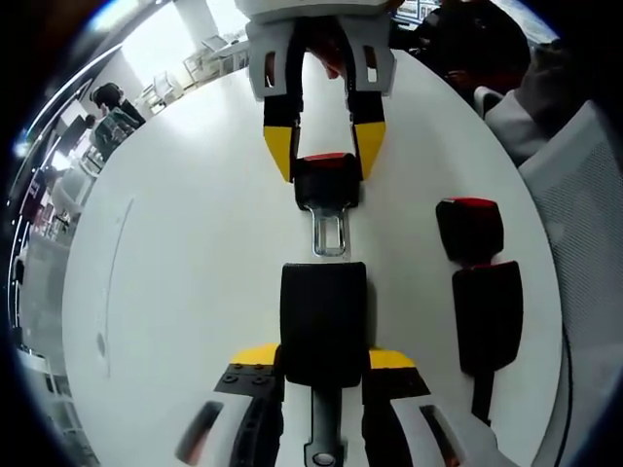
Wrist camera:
<question>Quick one: the point at (270, 346) or the point at (170, 276), which is farther out from the camera?</question>
<answer>The point at (170, 276)</answer>
<question>Quick one: the point at (243, 161) or the point at (487, 196), which is farther out from the camera?</question>
<answer>The point at (243, 161)</answer>
<question>Give me the range from the camera to the point at (336, 208). Round it. Don't use digits.</question>
<answer>Fifteen centimetres</answer>
<question>From where this photo was taken, how far away is the point at (294, 178)? Round it. Don't use digits.</question>
<answer>Fifteen centimetres</answer>
